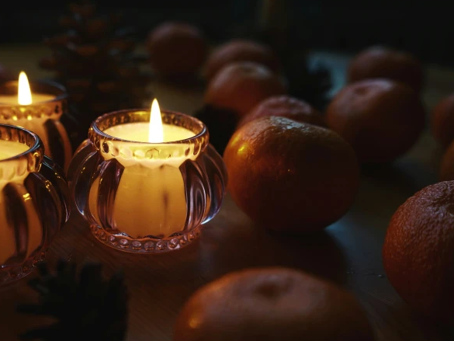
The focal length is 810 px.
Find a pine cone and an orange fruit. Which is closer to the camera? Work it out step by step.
Pine cone: pixel (97, 63), depth ≈ 58.0 cm
Orange fruit: pixel (290, 174), depth ≈ 41.6 cm
Compare the depths: 41.6 < 58.0
Closer to the camera: orange fruit
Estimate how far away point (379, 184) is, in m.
0.52
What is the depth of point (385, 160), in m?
0.54
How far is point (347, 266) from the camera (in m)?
0.41
